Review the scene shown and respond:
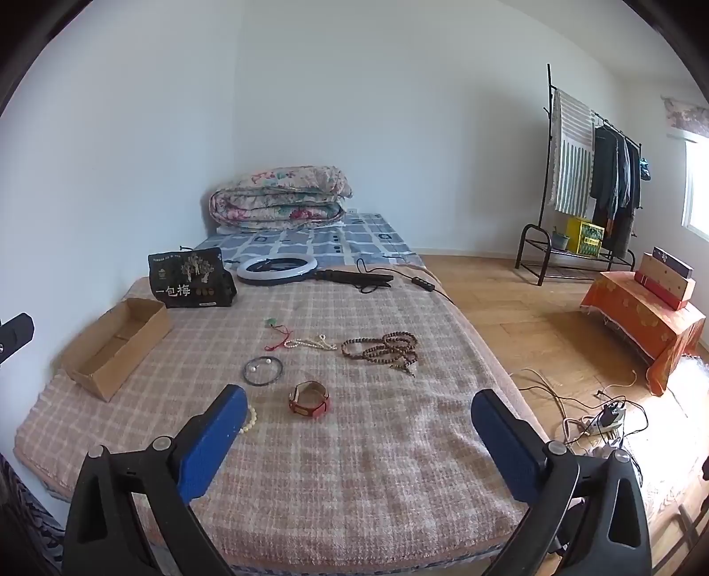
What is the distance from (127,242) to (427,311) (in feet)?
3.141

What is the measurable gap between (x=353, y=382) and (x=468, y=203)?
1.893 meters

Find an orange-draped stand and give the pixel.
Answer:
[643, 324]

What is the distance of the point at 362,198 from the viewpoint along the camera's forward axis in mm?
1783

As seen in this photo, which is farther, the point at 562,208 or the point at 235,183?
the point at 562,208

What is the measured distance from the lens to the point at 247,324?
21.88 inches

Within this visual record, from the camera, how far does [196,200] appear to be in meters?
1.136

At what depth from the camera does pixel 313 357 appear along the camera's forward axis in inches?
18.52

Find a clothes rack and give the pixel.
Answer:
[585,177]

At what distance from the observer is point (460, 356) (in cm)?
47.4

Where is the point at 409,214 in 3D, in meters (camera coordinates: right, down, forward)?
(0.382, -0.673, 1.867)

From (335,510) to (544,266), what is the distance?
1933 mm

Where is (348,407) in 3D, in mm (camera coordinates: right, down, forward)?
(-12, 145, 376)

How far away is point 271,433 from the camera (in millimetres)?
327

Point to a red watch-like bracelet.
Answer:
(309,398)

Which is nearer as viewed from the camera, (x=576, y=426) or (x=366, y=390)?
(x=366, y=390)

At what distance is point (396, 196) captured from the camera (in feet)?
5.895

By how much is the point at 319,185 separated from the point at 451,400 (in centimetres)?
118.5

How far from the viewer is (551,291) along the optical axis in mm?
1535

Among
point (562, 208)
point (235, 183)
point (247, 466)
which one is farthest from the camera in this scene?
point (562, 208)
